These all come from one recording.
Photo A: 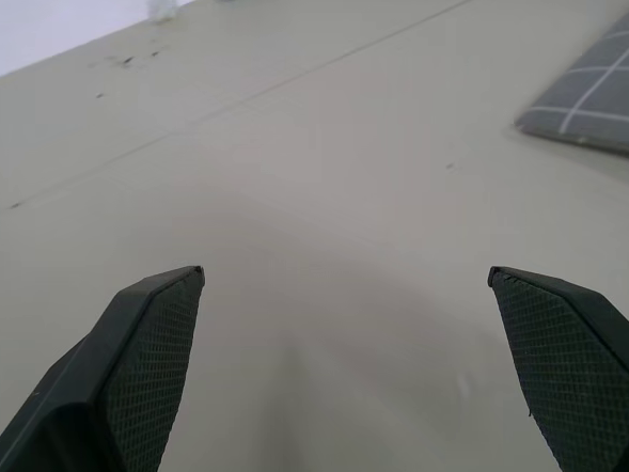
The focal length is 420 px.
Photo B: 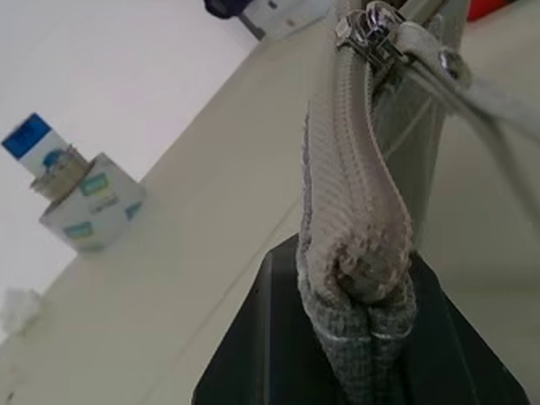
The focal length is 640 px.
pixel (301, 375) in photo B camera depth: 6.2 cm
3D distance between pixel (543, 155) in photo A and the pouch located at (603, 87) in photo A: 6.0 cm
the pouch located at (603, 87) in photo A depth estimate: 22.7 cm
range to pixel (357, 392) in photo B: 6.4 cm
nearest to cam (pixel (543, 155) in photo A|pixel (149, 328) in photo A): Pixel (149, 328) in photo A
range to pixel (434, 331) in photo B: 6.6 cm
